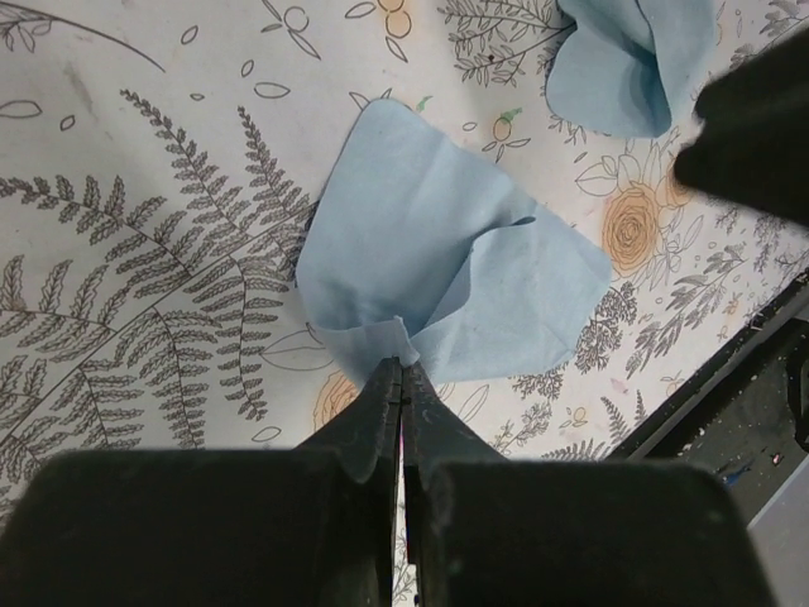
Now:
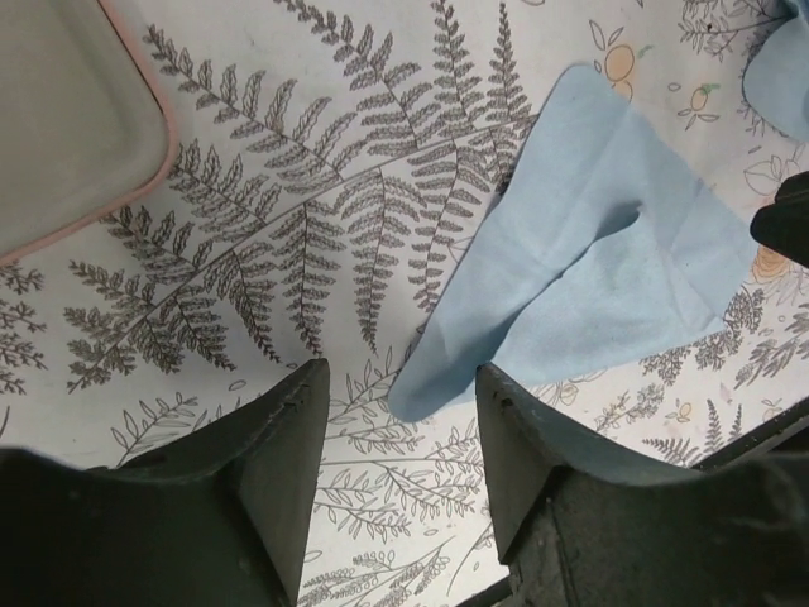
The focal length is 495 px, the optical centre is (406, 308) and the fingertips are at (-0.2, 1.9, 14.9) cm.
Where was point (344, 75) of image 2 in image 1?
[78, 233]
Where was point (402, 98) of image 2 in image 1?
[155, 233]
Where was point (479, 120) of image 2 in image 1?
[253, 227]
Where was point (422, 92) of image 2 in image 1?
[177, 221]
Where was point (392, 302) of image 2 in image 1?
[215, 424]
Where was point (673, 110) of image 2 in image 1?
[475, 148]
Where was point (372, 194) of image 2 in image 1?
[154, 334]
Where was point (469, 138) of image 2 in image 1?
[247, 247]
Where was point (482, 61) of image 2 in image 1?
[236, 170]
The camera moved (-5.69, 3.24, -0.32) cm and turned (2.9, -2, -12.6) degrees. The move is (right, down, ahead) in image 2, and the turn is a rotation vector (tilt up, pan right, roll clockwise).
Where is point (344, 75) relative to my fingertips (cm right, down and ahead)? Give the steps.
Same point in image 1: (78, 233)
Lens distortion: small
Without the rotation = (78, 233) rotated by (-2.9, 2, 12.6) degrees = (126, 194)
Disparity in x = 126 - 344 = -218 px
Pixels from centre = 126 - 406 = -280 px
Depth = (focal length · move right - pixels from centre · move ahead) / disparity = (495 · (-5.69) - (-280) · (-0.32)) / (-218) = (-2816.55 - 89.6) / (-218) = -2906.15 / (-218) = 13.3 cm
Right of the camera = (x - centre x) · depth / focal length = (344 - 406) · 13.3 / 495 = -1.7 cm
Down from the camera = (y - centre y) · depth / focal length = (75 - 308) · 13.3 / 495 = -6.3 cm
From the fingertips = (right, down, depth) - fingertips = (-1.7, -6.3, 13.3) - (-0.2, 1.9, 14.9) = (-1.5, -8.2, -1.6) cm
Between the fingers? no
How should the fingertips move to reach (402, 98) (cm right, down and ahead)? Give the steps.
Same point in image 1: (155, 233)
Lens distortion: small
Without the rotation = (155, 233) rotated by (-2.9, 2, 12.6) degrees = (197, 210)
Disparity in x = 197 - 402 = -205 px
Pixels from centre = 197 - 406 = -209 px
Depth = (focal length · move right - pixels from centre · move ahead) / disparity = (495 · (-5.69) - (-209) · (-0.32)) / (-205) = (-2816.55 - 66.88) / (-205) = -2883.43 / (-205) = 14.1 cm
Right of the camera = (x - centre x) · depth / focal length = (402 - 406) · 14.1 / 495 = -0.1 cm
Down from the camera = (y - centre y) · depth / focal length = (98 - 308) · 14.1 / 495 = -6.0 cm
From the fingertips = (right, down, depth) - fingertips = (-0.1, -6.0, 14.1) - (-0.2, 1.9, 14.9) = (0.1, -7.9, -0.8) cm
Between the fingers? no
